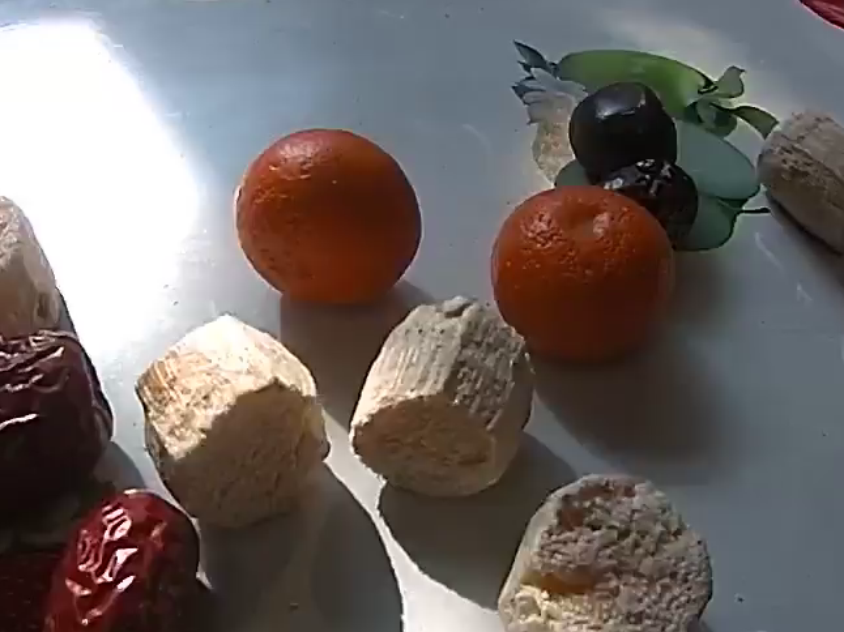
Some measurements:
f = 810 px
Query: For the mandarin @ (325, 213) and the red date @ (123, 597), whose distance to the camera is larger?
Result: The more distant is the mandarin.
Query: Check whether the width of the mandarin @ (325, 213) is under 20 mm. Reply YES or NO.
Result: NO
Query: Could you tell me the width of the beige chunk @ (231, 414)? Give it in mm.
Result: I'd put it at 25 mm.
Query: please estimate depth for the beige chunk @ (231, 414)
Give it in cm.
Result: I'd estimate 10.8 cm.
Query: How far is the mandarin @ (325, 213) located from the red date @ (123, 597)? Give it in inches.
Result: Close to 2.8 in.
